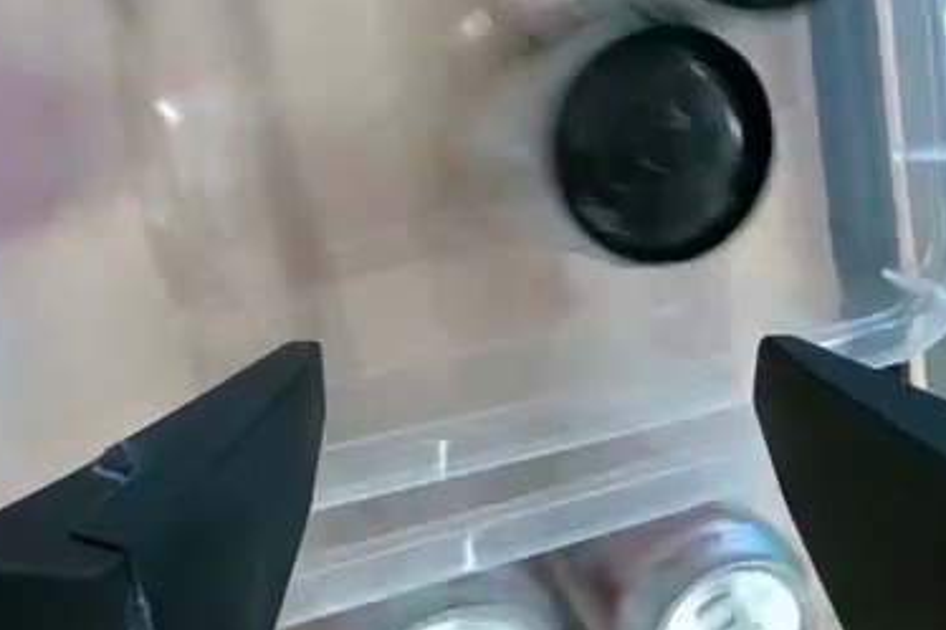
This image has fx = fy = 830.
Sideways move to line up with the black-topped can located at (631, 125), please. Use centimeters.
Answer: Right: 2.2 centimetres
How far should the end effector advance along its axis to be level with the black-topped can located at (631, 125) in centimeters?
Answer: 8.4 centimetres
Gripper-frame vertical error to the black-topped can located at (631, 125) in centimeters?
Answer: Up: 1.7 centimetres
